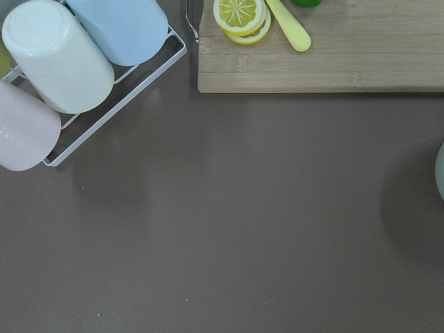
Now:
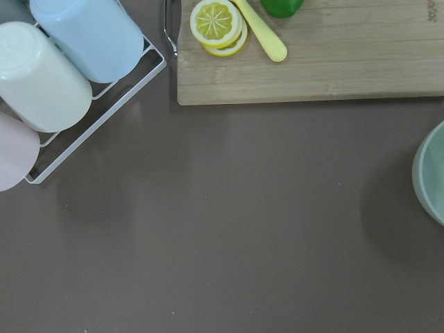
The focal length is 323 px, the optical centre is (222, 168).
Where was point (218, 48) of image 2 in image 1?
[241, 36]
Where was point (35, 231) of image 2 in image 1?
[50, 213]
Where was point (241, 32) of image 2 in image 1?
[264, 21]
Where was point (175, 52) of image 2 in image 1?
[197, 38]
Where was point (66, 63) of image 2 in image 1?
[90, 43]
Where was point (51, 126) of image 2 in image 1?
[72, 108]
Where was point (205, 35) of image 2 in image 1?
[228, 22]
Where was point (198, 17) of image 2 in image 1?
[221, 4]
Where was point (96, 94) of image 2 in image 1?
[118, 77]
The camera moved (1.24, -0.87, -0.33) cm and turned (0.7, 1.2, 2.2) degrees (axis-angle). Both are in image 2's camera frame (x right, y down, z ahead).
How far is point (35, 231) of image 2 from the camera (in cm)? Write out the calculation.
Same point in image 1: (50, 213)
Lens distortion: small
With the camera's turn undone = (50, 213) rotated by (-0.7, -1.2, -2.2) degrees = (43, 224)
Parallax in x = 43 - 35 = 8 px, too small to triangulate
Depth by eye ≈ 40.2 cm
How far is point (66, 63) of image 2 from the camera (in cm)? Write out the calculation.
Same point in image 1: (90, 43)
Lens distortion: small
With the camera's turn undone = (90, 43) rotated by (-0.7, -1.2, -2.2) degrees = (78, 52)
Parallax in x = 78 - 66 = 12 px
Pixels from centre = 78 - 222 = -144 px
Depth = (focal length * move right - pixels from centre * move ahead) / parallax = (323 * 1.24 - (-144) * (-0.33)) / 12 = (400.52 - 47.52) / 12 = 353 / 12 = 29.4 cm
